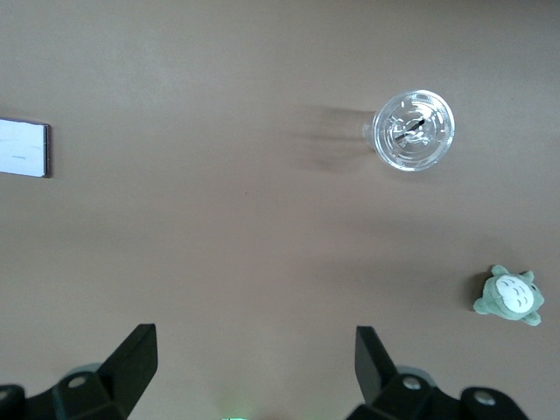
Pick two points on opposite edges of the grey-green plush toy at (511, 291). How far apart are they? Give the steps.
Physical size ≈ 7.7 cm
Opposite edges: (505, 318), (516, 274)
Size in pixels = √((516 - 505)² + (318 - 274)²) = 45 px
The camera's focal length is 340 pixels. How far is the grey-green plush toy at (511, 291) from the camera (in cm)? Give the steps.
Distance = focal length · physical size / size in pixels = 340 · 7.7 / 45 = 58.2 cm
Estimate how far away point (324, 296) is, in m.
0.619
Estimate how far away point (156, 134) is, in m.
0.551
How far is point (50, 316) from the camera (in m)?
0.627
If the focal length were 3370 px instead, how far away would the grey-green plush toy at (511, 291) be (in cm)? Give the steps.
Distance = focal length · physical size / size in pixels = 3370 · 7.7 / 45 = 576.6 cm
